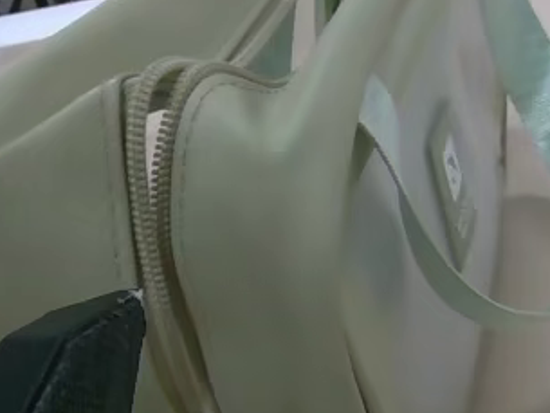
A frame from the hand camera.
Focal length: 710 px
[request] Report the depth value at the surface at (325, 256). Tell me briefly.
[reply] 5.4 inches or so.
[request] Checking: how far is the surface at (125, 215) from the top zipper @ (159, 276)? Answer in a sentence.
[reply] They're about 0.6 inches apart.
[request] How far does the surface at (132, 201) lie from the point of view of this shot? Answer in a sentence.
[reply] The depth is 5.8 inches.
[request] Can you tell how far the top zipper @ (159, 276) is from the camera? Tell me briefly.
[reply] Maybe 5.8 inches.
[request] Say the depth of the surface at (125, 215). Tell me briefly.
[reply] Roughly 5.9 inches from the viewpoint.
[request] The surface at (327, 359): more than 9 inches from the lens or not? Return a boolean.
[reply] False
